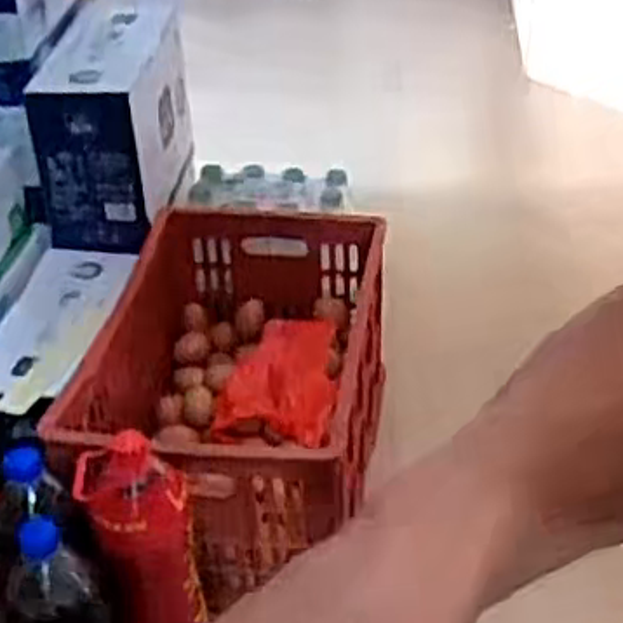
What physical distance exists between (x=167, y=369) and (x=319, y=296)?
0.731 ft

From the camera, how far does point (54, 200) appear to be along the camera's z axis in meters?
1.244

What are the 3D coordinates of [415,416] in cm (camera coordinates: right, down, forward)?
(17.0, 17.2, 166.5)

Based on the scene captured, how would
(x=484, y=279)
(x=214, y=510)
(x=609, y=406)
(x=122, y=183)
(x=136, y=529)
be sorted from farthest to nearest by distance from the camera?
(x=484, y=279) > (x=122, y=183) > (x=214, y=510) > (x=136, y=529) > (x=609, y=406)

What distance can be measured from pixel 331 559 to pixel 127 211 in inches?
40.49

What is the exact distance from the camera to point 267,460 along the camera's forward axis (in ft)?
3.267

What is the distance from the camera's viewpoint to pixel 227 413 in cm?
125.4

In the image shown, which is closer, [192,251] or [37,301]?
[37,301]

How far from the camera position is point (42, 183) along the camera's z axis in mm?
1245

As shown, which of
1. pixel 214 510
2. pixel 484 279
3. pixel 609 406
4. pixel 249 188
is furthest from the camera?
pixel 484 279

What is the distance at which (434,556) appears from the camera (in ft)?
0.839

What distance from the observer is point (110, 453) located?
951mm

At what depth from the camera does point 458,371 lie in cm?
164.8

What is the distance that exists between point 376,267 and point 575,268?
0.453m

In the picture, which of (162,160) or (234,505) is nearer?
(234,505)

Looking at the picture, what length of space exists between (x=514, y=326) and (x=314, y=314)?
1.288 ft

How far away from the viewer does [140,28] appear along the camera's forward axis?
1149mm

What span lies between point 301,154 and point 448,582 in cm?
166.8

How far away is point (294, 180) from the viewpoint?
1.361 m

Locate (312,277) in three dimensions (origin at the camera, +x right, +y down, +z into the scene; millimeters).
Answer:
(2, -45, 1371)

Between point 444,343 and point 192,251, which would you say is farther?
point 444,343

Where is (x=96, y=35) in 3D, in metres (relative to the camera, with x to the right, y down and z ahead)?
(-0.230, -0.296, 1.125)

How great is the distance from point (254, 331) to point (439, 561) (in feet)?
3.769
